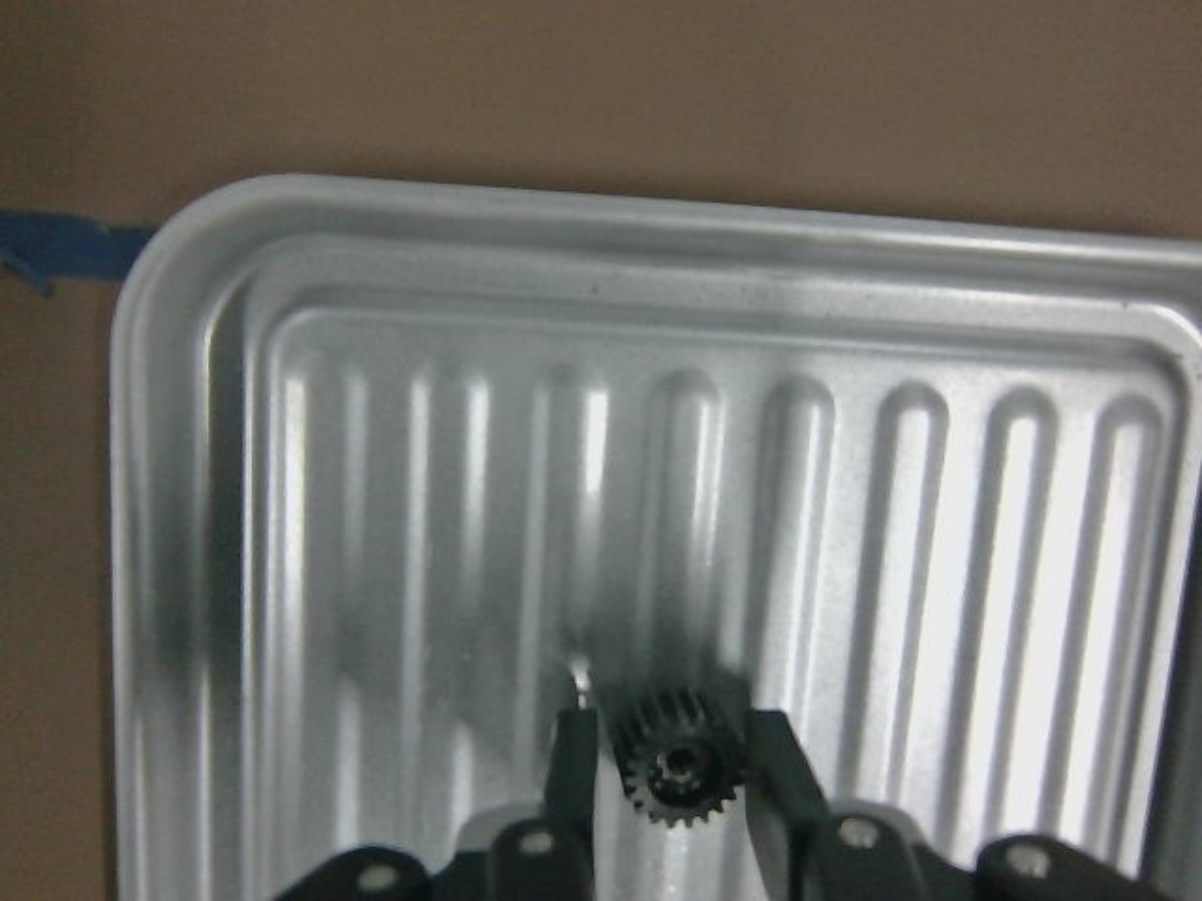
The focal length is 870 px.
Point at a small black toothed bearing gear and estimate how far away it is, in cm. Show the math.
Pixel: (678, 755)
Opposite edges: (638, 704), (713, 812)
Size in pixels = √((713 − 638)² + (812 − 704)²) = 131 px
Physical size ≈ 2.1 cm
Depth = focal length × physical size ÷ size in pixels = 870 × 2.1 ÷ 131 = 13.9 cm
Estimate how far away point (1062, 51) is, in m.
0.15
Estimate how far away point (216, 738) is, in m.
0.15
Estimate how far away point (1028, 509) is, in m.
0.16
